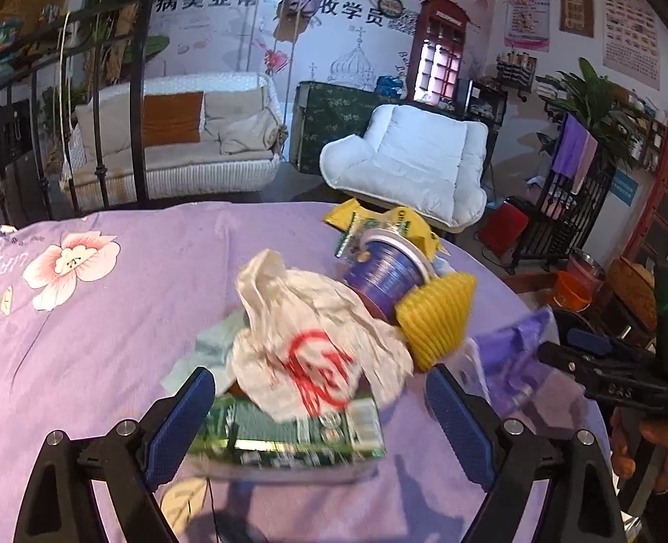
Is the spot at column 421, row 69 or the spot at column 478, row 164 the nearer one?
spot at column 478, row 164
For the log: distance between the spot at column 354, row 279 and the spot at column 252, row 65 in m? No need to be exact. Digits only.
2.4
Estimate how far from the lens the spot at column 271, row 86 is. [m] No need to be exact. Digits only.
1.4
